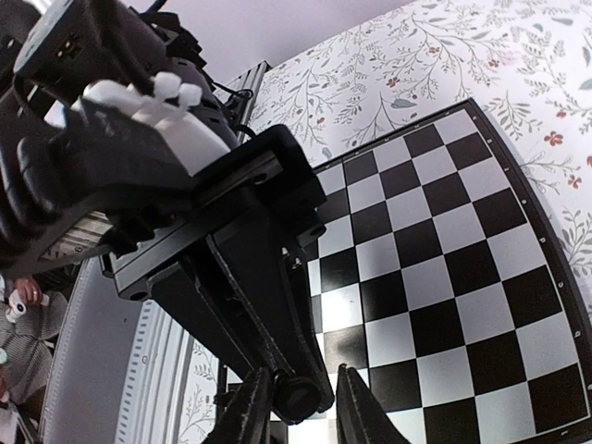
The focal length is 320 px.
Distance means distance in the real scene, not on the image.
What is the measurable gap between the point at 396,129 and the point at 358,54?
22.5 cm

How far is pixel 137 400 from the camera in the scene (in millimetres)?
315

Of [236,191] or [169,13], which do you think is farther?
[169,13]

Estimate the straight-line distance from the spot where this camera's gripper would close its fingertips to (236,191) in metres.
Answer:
0.069

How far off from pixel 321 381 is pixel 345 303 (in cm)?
11.9

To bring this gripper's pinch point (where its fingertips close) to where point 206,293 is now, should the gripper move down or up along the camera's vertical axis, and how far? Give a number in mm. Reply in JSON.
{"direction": "up", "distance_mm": 26}

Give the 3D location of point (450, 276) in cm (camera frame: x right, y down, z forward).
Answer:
(9.9, 3.6, 18.6)

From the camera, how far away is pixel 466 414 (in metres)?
0.136

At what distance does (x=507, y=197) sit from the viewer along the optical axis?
185 millimetres

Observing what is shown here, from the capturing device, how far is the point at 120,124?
2.20 inches

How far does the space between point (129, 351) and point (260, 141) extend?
0.404m

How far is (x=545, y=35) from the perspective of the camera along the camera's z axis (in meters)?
0.242

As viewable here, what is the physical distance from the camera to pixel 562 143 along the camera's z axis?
0.188 m

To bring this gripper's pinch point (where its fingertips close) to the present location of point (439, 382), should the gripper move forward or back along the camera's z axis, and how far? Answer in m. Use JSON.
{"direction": "forward", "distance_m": 0.062}

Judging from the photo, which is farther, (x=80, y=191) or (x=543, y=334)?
(x=543, y=334)

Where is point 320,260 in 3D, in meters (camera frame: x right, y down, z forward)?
(0.019, 0.033, 0.254)

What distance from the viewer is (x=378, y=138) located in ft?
0.950

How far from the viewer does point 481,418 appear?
0.426 ft

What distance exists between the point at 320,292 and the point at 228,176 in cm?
14.9

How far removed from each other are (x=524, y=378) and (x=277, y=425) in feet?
0.552

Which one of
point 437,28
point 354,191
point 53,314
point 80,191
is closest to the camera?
point 80,191

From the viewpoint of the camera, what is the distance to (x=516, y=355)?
136mm

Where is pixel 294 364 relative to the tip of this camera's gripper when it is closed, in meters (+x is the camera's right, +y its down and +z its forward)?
(-0.002, -0.002, 0.009)

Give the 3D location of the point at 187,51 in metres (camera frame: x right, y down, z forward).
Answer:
(-0.078, -0.118, 0.191)

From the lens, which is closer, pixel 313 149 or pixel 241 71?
pixel 313 149

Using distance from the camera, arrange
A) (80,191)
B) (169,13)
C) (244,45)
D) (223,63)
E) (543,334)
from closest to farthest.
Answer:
(80,191) → (543,334) → (169,13) → (244,45) → (223,63)

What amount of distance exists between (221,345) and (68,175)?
0.277 ft
